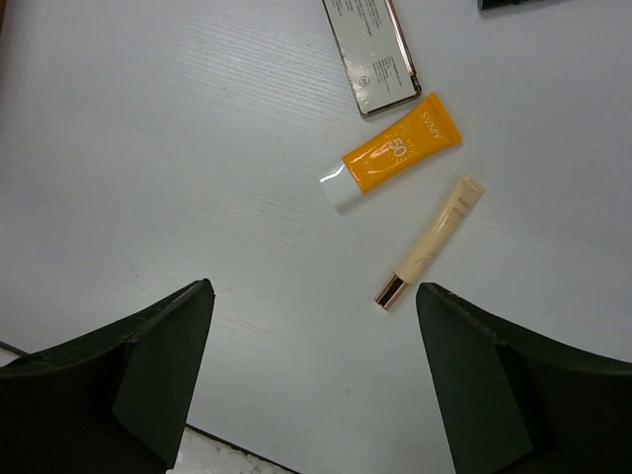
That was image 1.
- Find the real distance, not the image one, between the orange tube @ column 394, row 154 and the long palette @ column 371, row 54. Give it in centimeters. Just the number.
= 8.4
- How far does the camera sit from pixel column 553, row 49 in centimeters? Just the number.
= 29.5
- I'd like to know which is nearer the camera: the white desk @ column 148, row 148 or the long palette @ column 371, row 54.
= long palette
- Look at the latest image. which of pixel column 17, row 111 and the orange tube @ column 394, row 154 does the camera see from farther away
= pixel column 17, row 111
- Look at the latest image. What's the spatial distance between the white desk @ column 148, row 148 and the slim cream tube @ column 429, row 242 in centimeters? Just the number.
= 26.4
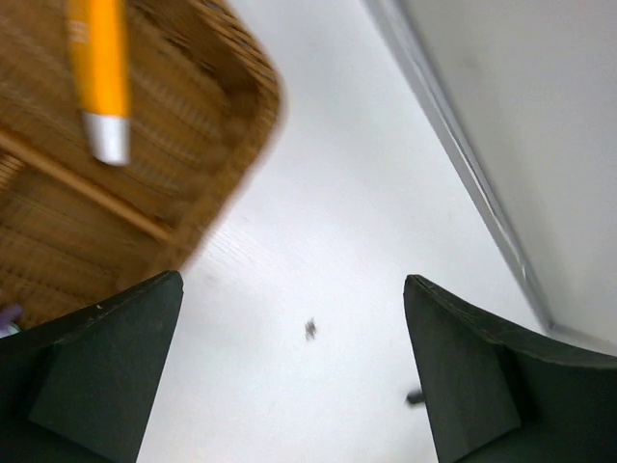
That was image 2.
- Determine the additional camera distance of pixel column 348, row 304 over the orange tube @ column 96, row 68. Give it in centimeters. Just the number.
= 21.6
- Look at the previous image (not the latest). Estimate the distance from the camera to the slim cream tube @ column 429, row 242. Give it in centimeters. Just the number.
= 30.8
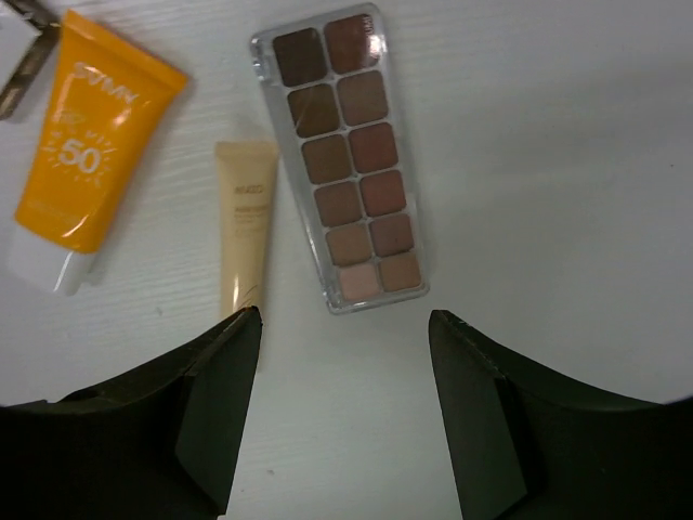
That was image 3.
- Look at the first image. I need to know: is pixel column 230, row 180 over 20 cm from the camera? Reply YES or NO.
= YES
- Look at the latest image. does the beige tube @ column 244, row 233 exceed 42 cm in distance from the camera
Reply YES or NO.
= NO
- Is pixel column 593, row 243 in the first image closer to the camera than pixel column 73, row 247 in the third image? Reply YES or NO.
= NO
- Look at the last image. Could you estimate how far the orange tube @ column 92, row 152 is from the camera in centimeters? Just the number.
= 16.8
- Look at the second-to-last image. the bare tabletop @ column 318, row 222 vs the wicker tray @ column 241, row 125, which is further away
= bare tabletop
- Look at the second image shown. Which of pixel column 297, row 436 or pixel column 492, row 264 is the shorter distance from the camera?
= pixel column 297, row 436
